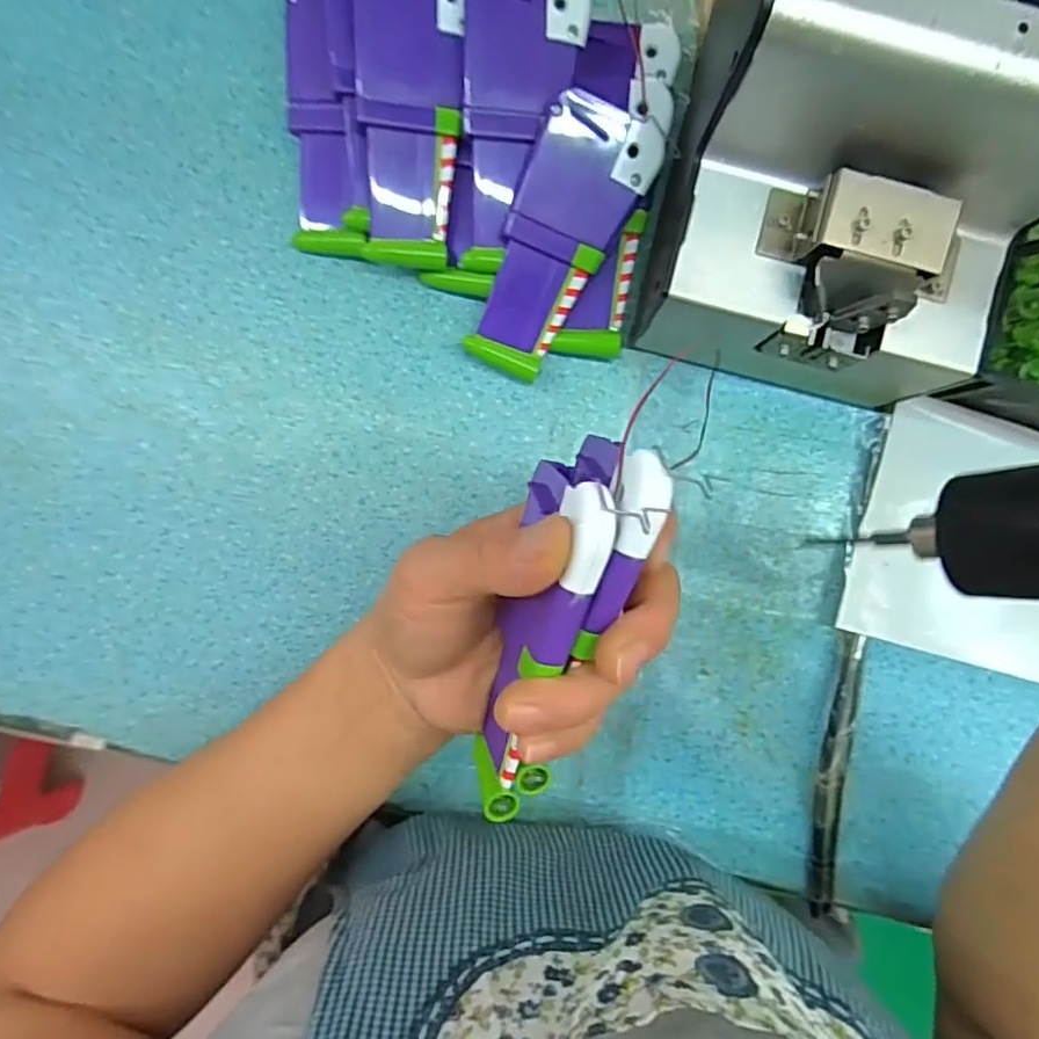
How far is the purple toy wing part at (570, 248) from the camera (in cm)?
30.1
